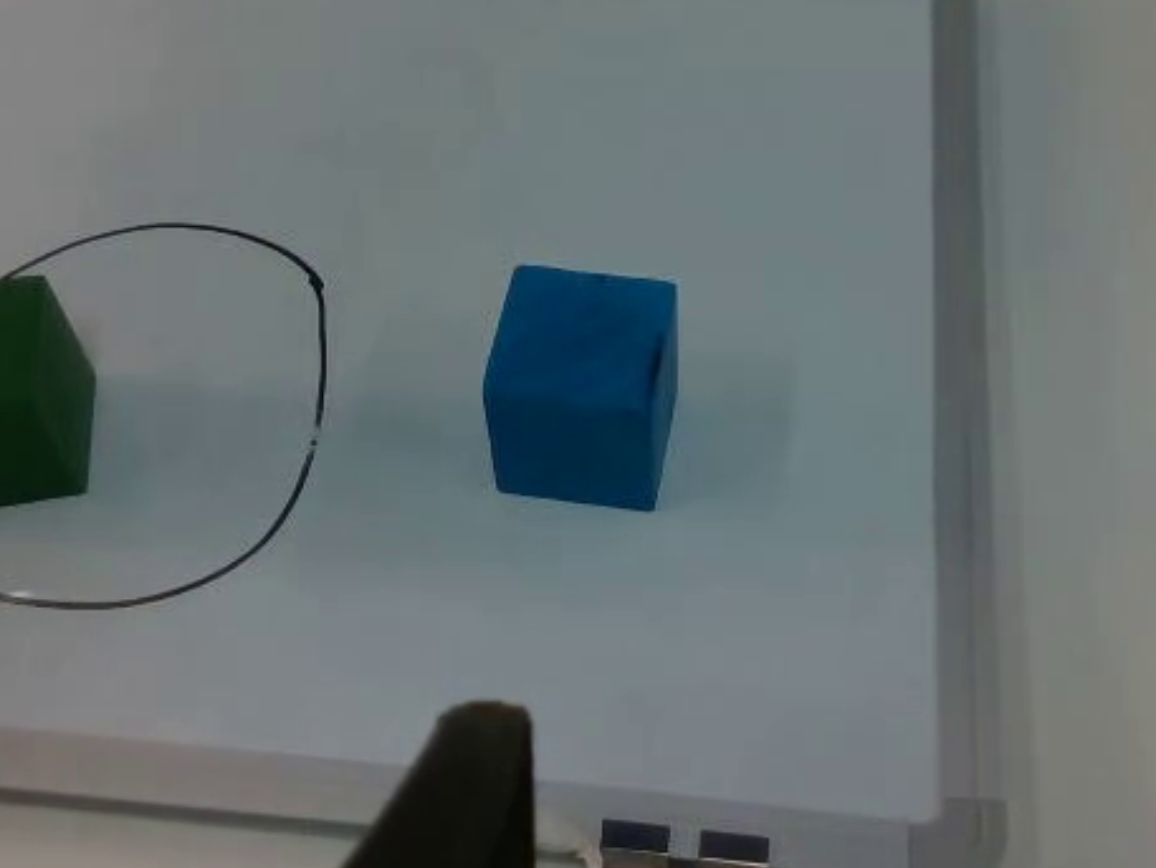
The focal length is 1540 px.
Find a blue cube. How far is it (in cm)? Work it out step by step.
Pixel: (583, 358)
Edges: (566, 498), (594, 275)
Apparent size = √((594 - 566)² + (498 - 275)²) = 225 px
Actual size ≈ 6.8 cm
Depth = focal length · actual size / apparent size = 1540 · 6.8 / 225 = 46.5 cm
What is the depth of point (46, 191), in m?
0.570
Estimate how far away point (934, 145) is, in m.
0.563
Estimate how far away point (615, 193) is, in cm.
55.3
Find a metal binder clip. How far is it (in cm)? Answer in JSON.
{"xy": [633, 846], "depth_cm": 39.5}
